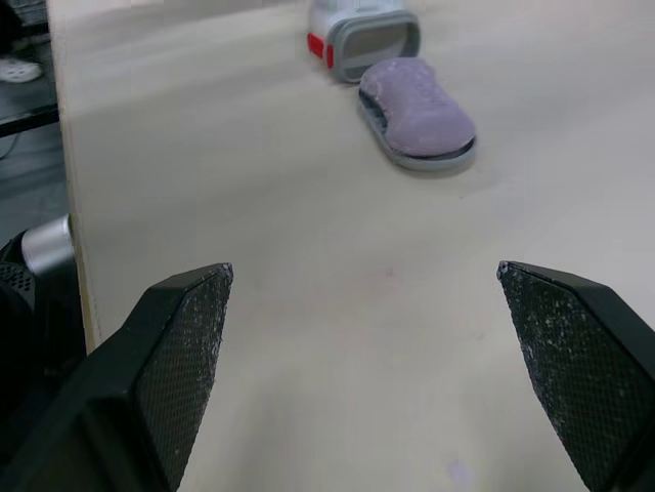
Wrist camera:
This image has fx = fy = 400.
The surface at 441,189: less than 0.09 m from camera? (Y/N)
N

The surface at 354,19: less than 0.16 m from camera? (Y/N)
N

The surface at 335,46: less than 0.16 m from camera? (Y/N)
N

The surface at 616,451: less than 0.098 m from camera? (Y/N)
Y

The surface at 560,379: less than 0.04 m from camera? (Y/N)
N

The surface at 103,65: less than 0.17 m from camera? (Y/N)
N

